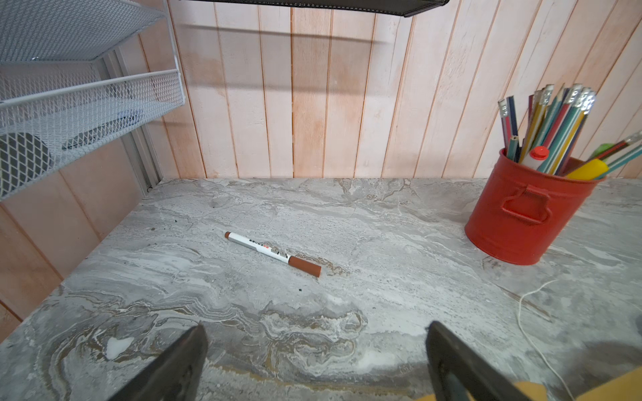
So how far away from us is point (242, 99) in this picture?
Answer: Around 0.399 m.
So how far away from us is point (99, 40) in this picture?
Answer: Around 0.284 m.
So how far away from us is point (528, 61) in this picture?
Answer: Around 0.419 m.
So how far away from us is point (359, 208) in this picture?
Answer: Around 0.379 m.
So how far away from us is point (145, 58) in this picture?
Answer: Around 0.360 m.
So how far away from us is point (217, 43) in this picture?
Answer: Around 0.362 m.
